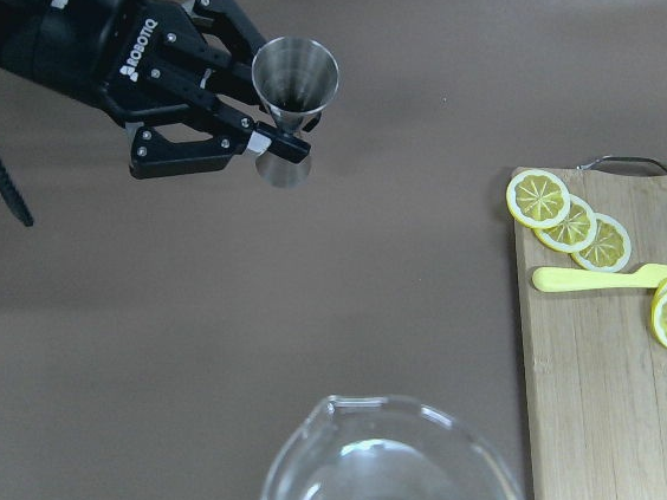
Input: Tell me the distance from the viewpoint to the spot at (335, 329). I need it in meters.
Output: about 0.489 m
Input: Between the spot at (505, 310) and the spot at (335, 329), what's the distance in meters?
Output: about 0.158 m
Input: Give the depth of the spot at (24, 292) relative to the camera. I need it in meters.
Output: about 0.476 m
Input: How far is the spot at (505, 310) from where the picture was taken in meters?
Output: about 0.506 m
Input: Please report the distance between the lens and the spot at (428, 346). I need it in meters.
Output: about 0.492 m
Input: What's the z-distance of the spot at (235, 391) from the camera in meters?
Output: about 0.470 m
